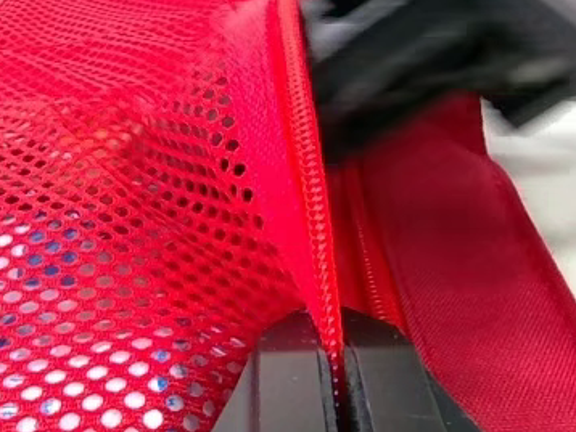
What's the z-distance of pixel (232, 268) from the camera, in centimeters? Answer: 11.0 cm
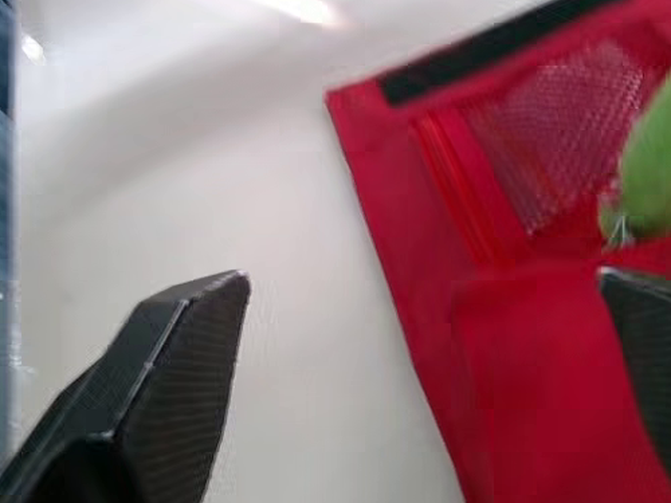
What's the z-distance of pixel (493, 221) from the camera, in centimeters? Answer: 20.5 cm
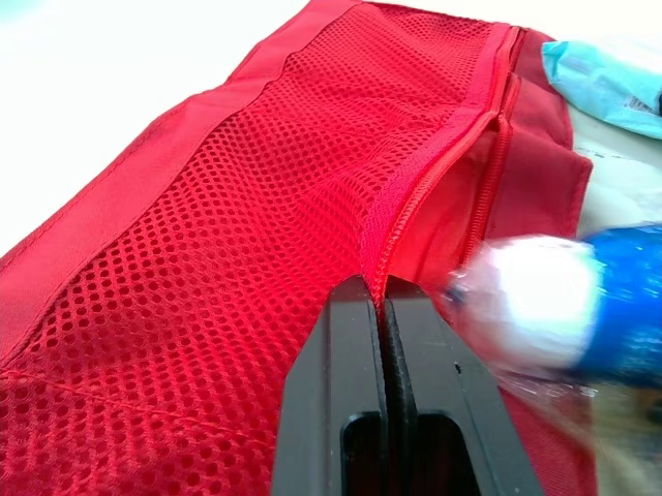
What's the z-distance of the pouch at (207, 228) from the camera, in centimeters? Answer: 13.2 cm
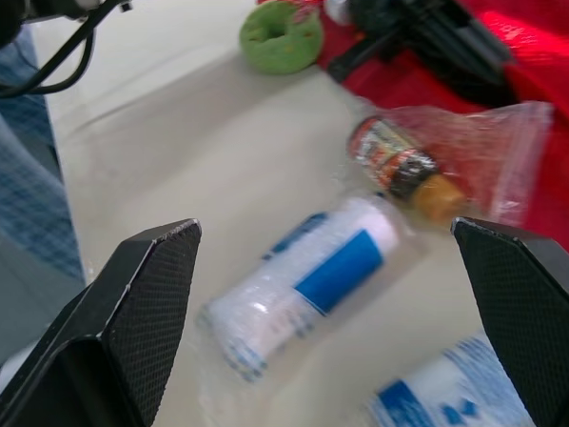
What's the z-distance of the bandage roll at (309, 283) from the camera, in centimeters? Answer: 17.1 cm
